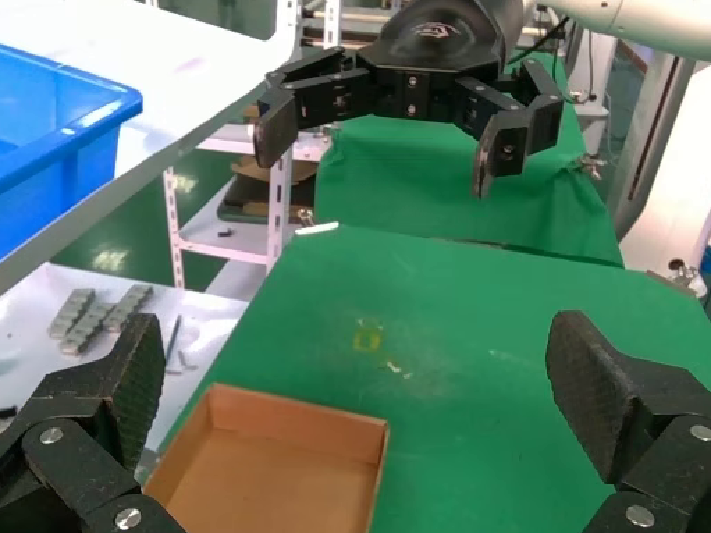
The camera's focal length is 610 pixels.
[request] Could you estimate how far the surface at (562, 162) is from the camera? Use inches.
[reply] about 53.4 in
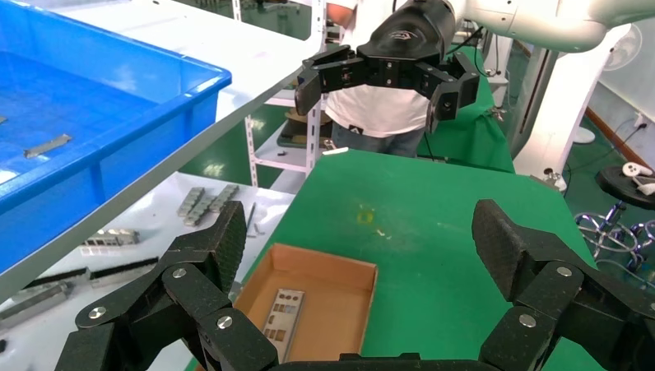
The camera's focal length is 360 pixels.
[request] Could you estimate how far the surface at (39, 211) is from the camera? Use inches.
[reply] about 9.8 in
